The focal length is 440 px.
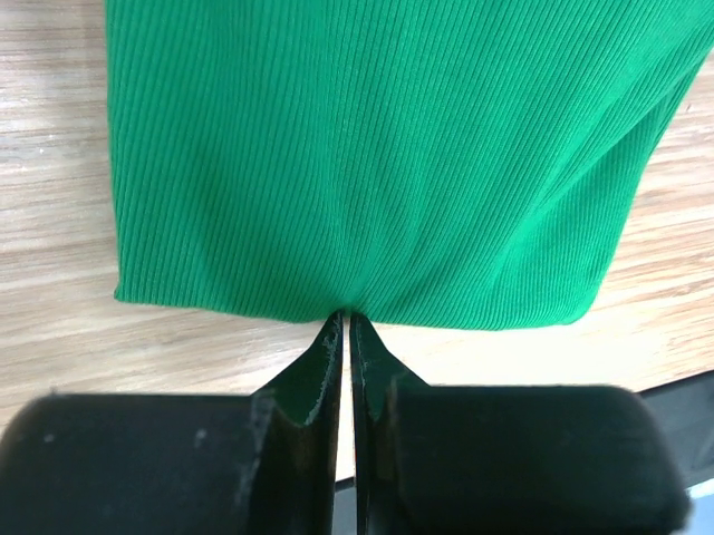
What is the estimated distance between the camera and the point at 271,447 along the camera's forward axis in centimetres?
3.8

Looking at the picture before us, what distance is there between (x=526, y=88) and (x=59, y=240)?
0.448 ft

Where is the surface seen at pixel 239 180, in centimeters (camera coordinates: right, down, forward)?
(-3.2, -2.5, 12.0)

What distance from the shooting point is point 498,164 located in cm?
13.8

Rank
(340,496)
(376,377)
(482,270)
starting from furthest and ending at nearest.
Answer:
(340,496) → (482,270) → (376,377)

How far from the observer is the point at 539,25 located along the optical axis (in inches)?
4.69

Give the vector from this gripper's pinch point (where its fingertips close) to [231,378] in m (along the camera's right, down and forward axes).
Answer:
(-0.040, 0.019, 0.001)

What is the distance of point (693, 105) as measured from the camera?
155mm

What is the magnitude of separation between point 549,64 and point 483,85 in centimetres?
2.0

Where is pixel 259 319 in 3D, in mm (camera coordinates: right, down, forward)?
(-32, 16, 143)

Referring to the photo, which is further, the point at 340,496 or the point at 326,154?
the point at 340,496

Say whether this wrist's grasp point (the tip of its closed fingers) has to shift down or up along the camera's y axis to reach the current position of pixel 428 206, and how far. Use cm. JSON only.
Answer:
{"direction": "up", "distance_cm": 3.8}

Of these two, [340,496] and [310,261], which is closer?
[310,261]

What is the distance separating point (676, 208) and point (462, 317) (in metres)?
0.103

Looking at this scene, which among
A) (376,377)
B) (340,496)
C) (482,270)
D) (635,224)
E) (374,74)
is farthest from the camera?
(340,496)

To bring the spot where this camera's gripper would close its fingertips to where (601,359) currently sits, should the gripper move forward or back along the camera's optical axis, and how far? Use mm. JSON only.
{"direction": "forward", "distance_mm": 60}

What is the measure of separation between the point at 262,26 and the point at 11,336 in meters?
0.108

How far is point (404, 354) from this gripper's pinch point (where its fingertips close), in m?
0.032

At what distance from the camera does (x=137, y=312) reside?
0.424ft

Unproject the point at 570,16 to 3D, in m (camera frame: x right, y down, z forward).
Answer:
(0.058, -0.070, 0.119)

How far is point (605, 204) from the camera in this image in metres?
0.156

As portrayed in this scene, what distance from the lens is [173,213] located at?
4.60 inches

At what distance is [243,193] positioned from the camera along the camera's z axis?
0.122 meters

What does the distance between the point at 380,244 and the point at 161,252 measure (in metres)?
0.064

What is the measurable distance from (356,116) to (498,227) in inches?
2.41

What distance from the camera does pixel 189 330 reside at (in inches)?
5.39

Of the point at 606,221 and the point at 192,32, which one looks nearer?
the point at 192,32
